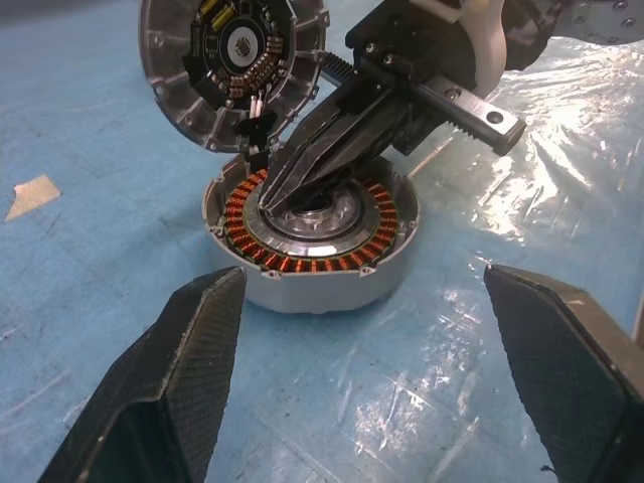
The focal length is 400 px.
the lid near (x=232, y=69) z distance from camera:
167 mm
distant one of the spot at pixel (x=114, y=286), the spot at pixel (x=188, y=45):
The spot at pixel (x=114, y=286)
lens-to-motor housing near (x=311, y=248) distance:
157 mm
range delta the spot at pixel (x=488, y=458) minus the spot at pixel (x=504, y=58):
-29 mm
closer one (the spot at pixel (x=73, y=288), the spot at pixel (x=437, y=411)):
The spot at pixel (x=437, y=411)
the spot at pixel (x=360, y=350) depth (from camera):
156 mm
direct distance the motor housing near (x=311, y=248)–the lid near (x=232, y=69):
84 mm
